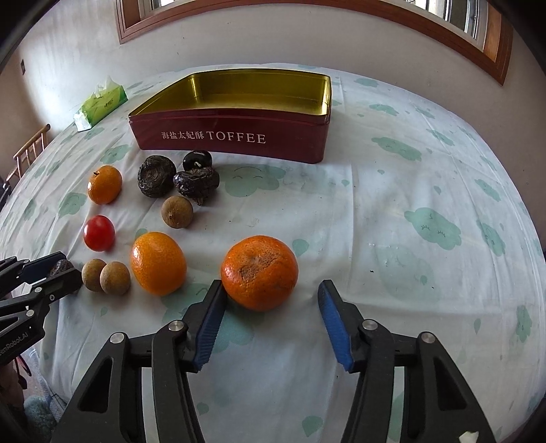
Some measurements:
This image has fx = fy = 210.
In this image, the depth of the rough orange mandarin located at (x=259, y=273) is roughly 4 inches.
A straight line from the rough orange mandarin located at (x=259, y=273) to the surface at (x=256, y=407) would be 3 inches long.
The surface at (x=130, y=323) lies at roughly 4 inches from the camera.
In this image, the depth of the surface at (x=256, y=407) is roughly 3 inches.
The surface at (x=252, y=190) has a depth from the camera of 7 inches.
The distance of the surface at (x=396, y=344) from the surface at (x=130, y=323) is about 6 inches.
